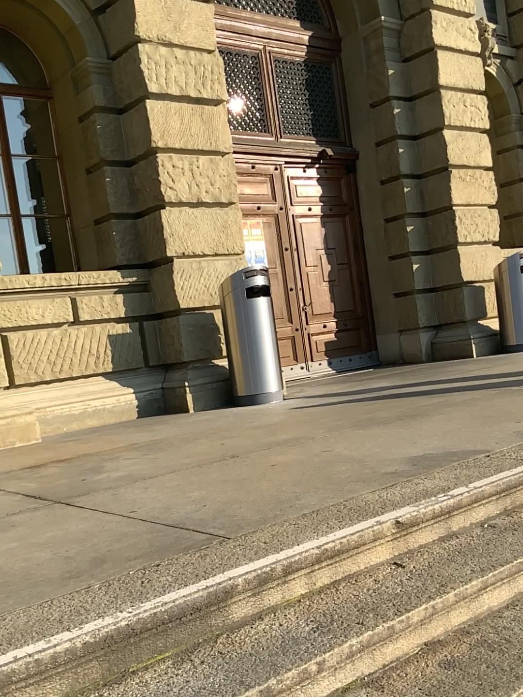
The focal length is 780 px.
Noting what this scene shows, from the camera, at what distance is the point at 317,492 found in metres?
2.97

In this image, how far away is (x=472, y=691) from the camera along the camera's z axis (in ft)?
6.14

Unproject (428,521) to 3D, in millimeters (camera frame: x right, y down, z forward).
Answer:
(582, 610, 2692)

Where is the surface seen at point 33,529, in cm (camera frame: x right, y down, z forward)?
(-80, 64, 276)

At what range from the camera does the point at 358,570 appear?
238 cm

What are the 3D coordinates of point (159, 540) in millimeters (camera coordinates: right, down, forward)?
(-333, 629, 2535)

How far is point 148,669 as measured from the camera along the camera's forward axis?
1888 mm

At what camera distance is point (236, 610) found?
2.15 meters

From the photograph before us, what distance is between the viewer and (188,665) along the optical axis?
1.88 m

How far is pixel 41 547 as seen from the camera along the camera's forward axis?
2538mm

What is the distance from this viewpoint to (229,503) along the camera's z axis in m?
2.93

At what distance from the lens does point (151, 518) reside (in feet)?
9.20
